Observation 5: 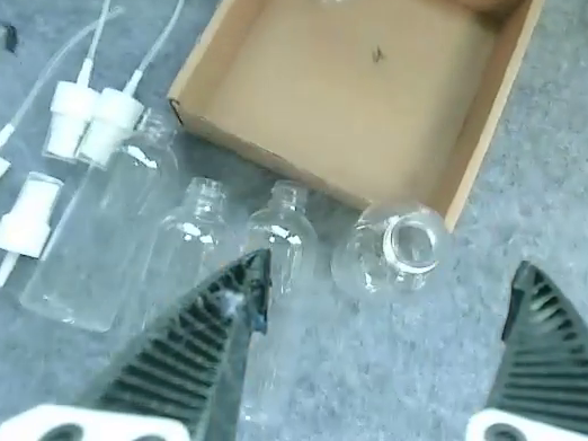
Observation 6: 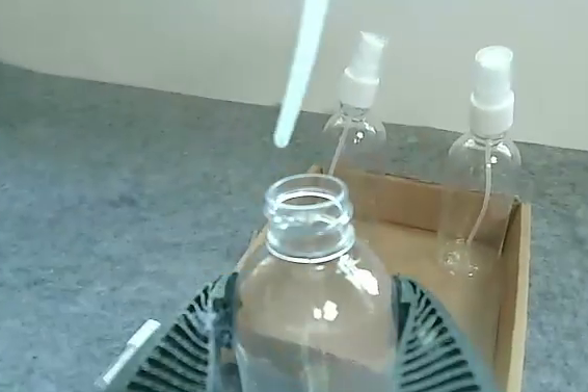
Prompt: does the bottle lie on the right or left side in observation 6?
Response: Right.

